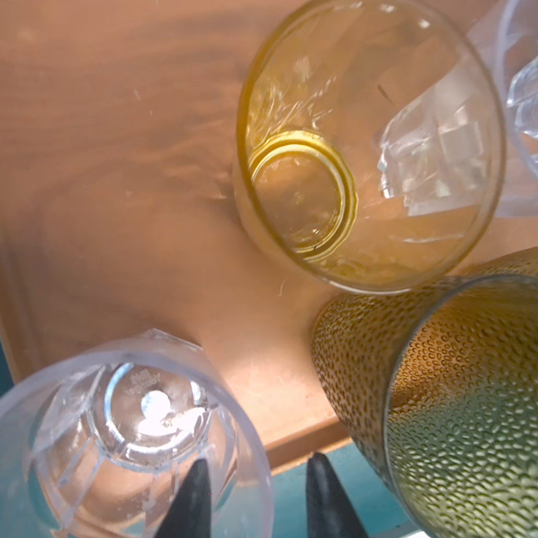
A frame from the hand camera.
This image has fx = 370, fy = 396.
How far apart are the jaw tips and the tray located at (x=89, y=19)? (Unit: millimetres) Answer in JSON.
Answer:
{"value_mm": 200}
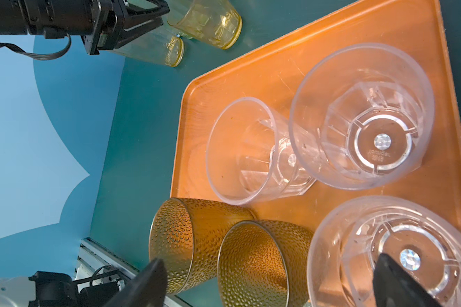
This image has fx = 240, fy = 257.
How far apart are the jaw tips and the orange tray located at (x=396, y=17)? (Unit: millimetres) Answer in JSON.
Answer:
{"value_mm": 242}
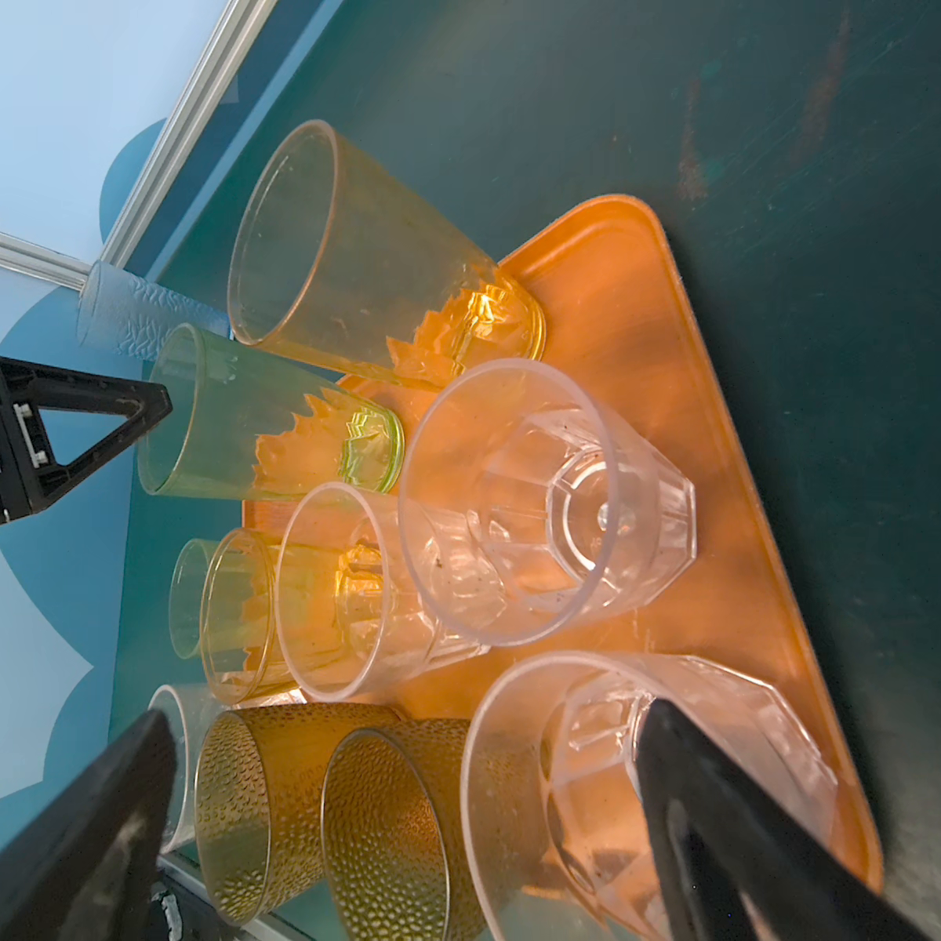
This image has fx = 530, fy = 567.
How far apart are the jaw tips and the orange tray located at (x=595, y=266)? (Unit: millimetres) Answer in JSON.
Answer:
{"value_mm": 230}
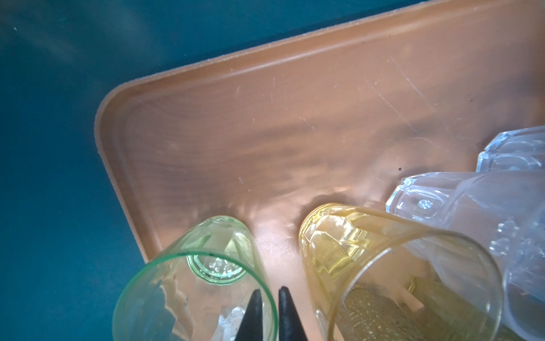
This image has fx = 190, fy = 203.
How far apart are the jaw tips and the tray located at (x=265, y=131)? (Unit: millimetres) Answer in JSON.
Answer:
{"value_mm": 109}
